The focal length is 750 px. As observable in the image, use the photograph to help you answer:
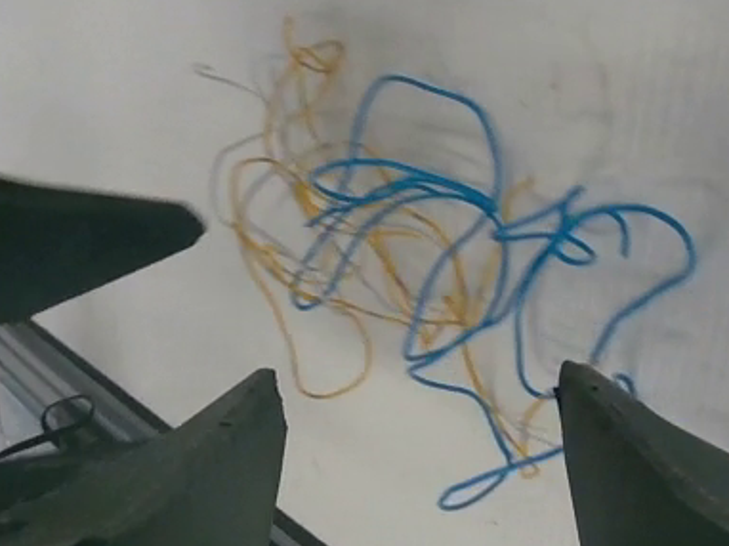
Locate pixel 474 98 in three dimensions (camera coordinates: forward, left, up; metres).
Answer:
(0.243, -0.036, 0.057)

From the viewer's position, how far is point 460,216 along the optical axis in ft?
0.845

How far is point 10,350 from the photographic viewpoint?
2.411 feet

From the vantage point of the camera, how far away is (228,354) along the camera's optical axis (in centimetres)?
40.7

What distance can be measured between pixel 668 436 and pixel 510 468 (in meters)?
0.172

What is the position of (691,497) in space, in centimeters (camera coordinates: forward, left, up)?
(7.8, -3.6, -2.4)

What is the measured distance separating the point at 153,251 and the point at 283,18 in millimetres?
142

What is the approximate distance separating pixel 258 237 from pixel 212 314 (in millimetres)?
72

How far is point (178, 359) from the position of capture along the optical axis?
0.455 metres

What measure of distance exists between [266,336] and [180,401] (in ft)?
0.412

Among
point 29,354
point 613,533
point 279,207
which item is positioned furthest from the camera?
point 29,354

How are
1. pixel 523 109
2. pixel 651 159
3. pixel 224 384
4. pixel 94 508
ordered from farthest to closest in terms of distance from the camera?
pixel 224 384 → pixel 523 109 → pixel 651 159 → pixel 94 508

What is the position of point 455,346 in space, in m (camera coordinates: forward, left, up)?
(0.273, -0.034, -0.027)

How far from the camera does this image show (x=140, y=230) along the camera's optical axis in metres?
0.206

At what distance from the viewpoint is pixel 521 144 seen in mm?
232

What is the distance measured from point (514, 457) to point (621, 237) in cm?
9.3

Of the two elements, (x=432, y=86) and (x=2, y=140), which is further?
(x=2, y=140)

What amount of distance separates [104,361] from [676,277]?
452 mm

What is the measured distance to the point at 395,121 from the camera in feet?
0.897

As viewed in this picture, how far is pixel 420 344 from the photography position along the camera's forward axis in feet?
0.943

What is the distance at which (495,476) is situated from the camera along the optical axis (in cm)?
27.0

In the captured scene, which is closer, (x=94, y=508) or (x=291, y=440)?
(x=94, y=508)

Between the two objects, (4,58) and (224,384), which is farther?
(4,58)
